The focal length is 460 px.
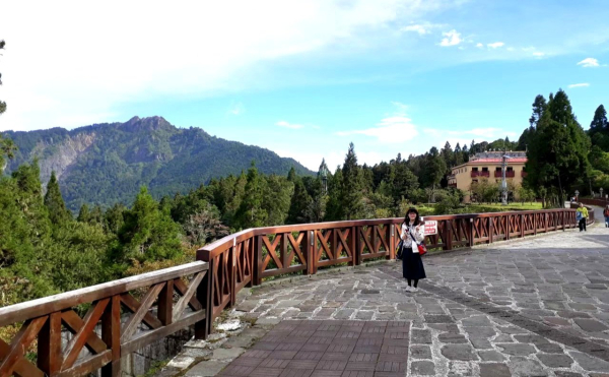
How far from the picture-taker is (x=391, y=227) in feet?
38.4

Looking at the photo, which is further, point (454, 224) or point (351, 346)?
point (454, 224)

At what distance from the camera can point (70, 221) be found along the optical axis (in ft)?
189

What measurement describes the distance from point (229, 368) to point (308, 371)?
0.79 metres

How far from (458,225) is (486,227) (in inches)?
89.4

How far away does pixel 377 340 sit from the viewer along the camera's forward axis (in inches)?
209

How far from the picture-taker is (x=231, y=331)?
19.1 ft

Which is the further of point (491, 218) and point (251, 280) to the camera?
point (491, 218)

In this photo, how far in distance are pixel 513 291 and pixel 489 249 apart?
7140 mm

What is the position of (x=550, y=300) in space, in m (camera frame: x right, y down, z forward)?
(3.88, 1.76, 7.30)

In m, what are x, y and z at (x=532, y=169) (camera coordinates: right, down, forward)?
(21.27, -1.80, 43.22)

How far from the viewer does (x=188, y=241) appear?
44.8 metres

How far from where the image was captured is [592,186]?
69750 millimetres

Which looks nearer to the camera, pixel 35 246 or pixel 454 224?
pixel 454 224

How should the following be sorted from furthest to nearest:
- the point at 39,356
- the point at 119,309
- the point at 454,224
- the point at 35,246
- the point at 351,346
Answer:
the point at 35,246, the point at 454,224, the point at 351,346, the point at 119,309, the point at 39,356

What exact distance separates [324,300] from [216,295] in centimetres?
212

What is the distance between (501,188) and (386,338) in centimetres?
6681

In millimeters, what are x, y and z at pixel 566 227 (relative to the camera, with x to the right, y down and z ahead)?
(15023, 2208, 26516)

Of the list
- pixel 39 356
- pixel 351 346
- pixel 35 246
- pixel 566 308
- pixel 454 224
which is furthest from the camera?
pixel 35 246

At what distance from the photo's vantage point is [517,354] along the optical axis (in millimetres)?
4773

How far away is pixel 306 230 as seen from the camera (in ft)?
30.7

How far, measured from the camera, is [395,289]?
8.31 metres

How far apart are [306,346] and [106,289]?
7.57ft
